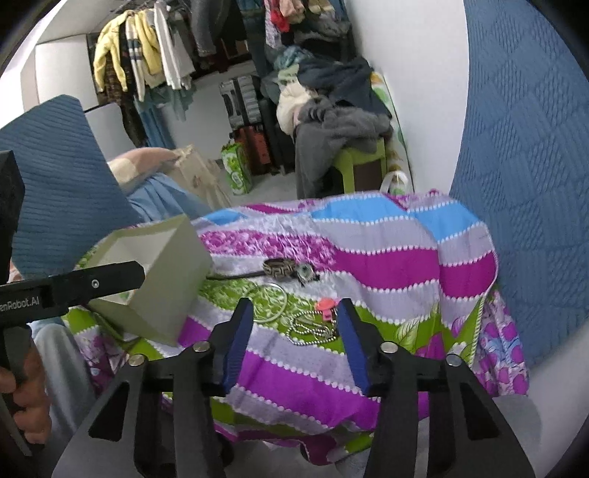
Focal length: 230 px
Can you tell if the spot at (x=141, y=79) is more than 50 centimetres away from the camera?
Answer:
yes
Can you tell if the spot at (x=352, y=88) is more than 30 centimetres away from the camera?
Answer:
yes
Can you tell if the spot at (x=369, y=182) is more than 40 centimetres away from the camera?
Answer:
yes
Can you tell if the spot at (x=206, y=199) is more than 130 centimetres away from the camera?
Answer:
no
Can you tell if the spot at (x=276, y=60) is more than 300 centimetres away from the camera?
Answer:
no
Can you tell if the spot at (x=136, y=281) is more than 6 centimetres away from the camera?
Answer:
yes
